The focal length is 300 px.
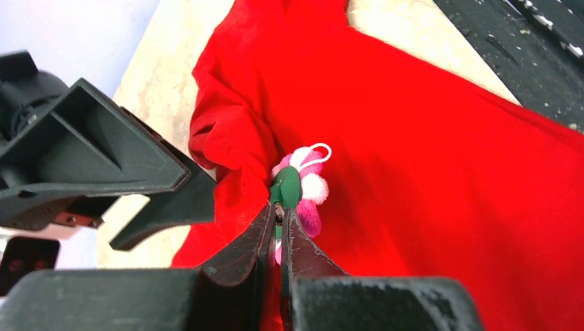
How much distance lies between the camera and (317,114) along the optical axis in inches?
9.05

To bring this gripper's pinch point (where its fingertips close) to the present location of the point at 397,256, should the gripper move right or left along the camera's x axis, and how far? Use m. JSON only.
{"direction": "right", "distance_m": 0.067}

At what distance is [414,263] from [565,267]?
65 millimetres

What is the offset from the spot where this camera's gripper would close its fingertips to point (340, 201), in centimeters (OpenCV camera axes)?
(3.8, -0.1, 5.9)

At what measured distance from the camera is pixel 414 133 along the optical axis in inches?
6.98

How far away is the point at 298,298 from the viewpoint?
0.032 metres

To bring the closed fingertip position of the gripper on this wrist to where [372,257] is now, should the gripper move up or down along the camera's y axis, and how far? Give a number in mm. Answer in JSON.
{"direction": "down", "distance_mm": 32}

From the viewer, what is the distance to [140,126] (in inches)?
6.50

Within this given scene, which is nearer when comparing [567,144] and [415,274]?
[567,144]

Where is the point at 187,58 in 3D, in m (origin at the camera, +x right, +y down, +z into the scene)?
(-0.149, -0.148, 0.407)

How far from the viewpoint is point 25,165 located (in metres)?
0.165

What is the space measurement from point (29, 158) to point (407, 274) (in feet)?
0.736

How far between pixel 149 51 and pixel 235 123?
393mm

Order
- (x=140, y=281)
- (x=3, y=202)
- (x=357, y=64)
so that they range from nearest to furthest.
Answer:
(x=140, y=281), (x=3, y=202), (x=357, y=64)

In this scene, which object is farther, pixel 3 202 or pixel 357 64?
pixel 357 64

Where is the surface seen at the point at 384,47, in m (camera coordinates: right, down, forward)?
(0.059, -0.080, 0.198)

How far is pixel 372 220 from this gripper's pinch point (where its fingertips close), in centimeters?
7.0

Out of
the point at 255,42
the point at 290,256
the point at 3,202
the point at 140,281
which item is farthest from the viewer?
the point at 255,42

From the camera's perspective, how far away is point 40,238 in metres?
0.228

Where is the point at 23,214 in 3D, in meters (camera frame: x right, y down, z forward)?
(-0.166, 0.029, 0.179)

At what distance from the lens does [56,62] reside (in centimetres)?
59.0

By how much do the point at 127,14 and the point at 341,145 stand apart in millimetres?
561

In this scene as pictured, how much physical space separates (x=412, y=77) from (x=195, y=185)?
0.598 ft

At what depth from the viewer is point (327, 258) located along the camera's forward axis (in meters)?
0.087

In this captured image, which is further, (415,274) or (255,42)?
(255,42)

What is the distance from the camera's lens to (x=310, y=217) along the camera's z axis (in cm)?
15.2
